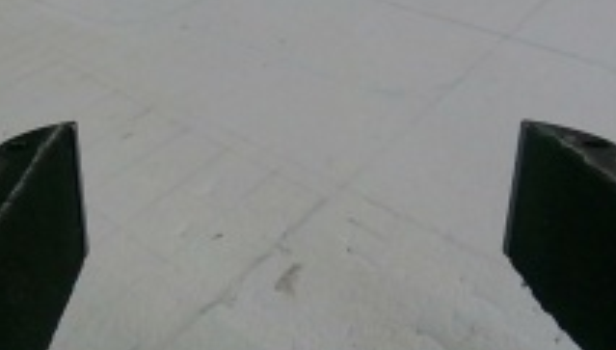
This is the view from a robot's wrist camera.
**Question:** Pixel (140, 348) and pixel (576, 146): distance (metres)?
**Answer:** 0.106

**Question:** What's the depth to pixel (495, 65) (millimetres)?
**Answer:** 259

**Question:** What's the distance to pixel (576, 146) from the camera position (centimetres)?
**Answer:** 9.4

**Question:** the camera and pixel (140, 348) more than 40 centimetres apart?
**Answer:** No.

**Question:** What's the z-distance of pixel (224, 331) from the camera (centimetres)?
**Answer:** 15.4

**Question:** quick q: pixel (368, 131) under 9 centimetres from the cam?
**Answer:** No.

